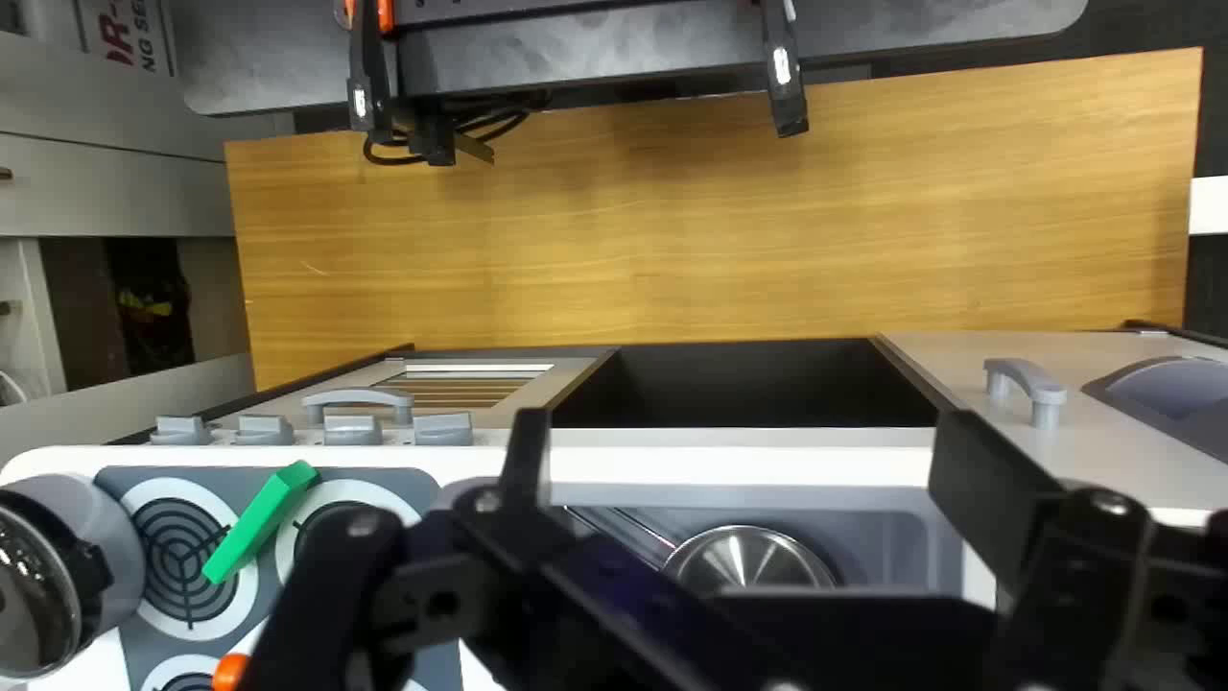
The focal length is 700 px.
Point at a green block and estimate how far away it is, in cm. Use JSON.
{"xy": [279, 497], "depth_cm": 41.9}
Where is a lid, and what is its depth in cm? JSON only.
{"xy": [40, 607], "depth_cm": 41.3}
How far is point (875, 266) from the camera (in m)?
0.87
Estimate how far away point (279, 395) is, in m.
0.70
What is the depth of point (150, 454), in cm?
46.3
